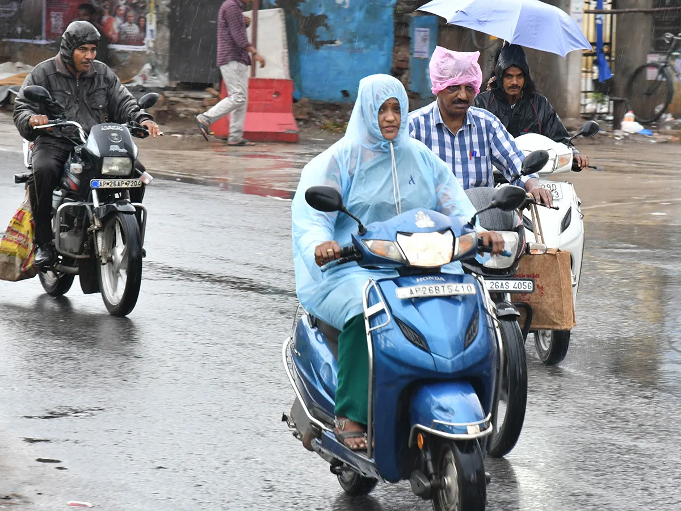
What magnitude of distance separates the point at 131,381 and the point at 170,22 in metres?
26.0

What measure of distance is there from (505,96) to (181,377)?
3.24 metres

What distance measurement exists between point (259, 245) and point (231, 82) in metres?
12.9

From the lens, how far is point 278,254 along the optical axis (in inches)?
698

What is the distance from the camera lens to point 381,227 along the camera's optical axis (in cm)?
722

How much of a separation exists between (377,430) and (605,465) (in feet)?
7.39

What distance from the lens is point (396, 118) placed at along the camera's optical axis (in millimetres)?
8049

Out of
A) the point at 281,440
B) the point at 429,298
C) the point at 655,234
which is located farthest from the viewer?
the point at 655,234

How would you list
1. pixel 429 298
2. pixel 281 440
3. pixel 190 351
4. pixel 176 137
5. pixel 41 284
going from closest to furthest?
pixel 429 298, pixel 281 440, pixel 190 351, pixel 41 284, pixel 176 137

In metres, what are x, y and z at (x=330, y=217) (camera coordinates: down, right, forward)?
(-0.14, -0.04, 7.98)

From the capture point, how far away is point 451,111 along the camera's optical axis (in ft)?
35.9

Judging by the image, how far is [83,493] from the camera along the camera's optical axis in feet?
26.6

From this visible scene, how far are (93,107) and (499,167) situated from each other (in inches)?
163

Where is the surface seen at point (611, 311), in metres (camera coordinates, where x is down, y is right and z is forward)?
(0.39, 1.91, 14.71)

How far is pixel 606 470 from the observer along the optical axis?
890cm

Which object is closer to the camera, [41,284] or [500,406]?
[500,406]

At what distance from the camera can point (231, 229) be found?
19584mm

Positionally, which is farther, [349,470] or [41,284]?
[41,284]

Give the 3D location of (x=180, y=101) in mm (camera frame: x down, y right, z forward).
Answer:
(-2679, -2788, 36397)

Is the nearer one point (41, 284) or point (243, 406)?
point (243, 406)

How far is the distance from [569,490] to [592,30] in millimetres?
32147

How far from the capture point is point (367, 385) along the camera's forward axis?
282 inches

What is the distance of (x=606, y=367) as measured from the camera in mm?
12078
